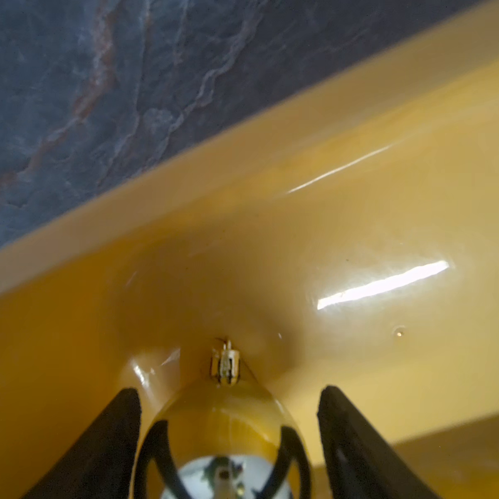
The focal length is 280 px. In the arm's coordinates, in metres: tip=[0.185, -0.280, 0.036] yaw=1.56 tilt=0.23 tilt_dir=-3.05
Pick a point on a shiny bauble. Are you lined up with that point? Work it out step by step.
Shiny bauble: pixel (221, 428)
Going straight down, the gripper lands at: (223, 372)
Error right in the image: about 0.000 m
Error up in the image: about 0.012 m, after correcting for the viewing angle (in raw pixels, the point is below the landing spot)
Image right, in the arm's axes = (cos(yaw), sin(yaw)) = (cos(1.56), sin(1.56)) = (0.011, 1.000)
Image up, in the arm's axes = (-sin(yaw), cos(yaw)) = (-1.000, 0.011)
Move = error right * image right + error up * image up = 0.000 * (0.011, 1.000) + 0.012 * (-1.000, 0.011) = (-0.012, 0.000) m
Target = tip + move = (0.185, -0.280) + (-0.012, 0.000) = (0.173, -0.280) m
Length of the move = sqrt((-0.012)^2 + 0.000^2) = 0.012 m
Lined up (within 0.02 m)? 0.012 < 0.02, so yes
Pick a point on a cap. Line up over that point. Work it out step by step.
Cap: pixel (225, 362)
Going straight down, the gripper lands at: (223, 372)
Error right in the image: about 0.000 m
Error up in the image: about 0.003 m
Image right, in the arm's axes = (cos(yaw), sin(yaw)) = (cos(1.56), sin(1.56)) = (0.011, 1.000)
Image up, in the arm's axes = (-sin(yaw), cos(yaw)) = (-1.000, 0.011)
Move = error right * image right + error up * image up = 0.000 * (0.011, 1.000) + 0.003 * (-1.000, 0.011) = (-0.003, 0.000) m
Target = tip + move = (0.185, -0.280) + (-0.003, 0.000) = (0.182, -0.280) m
Length of the move = sqrt((-0.003)^2 + 0.000^2) = 0.003 m
Lined up before the move (within 0.02 m)? 0.003 < 0.02, so yes
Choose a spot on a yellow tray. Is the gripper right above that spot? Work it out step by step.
Yellow tray: pixel (381, 193)
Going straight down, the gripper lands at: (223, 372)
Error right in the image: about 0.054 m
Error up in the image: about 0.065 m
Image right, in the arm's axes = (cos(yaw), sin(yaw)) = (cos(1.56), sin(1.56)) = (0.011, 1.000)
Image up, in the arm's axes = (-sin(yaw), cos(yaw)) = (-1.000, 0.011)
Move = error right * image right + error up * image up = 0.054 * (0.011, 1.000) + 0.065 * (-1.000, 0.011) = (-0.064, 0.055) m
Target = tip + move = (0.185, -0.280) + (-0.064, 0.055) = (0.121, -0.225) m
Length of the move = sqrt((-0.064)^2 + 0.055^2) = 0.084 m
Lined up (within 0.02 m)? 0.084 >= 0.02, so no
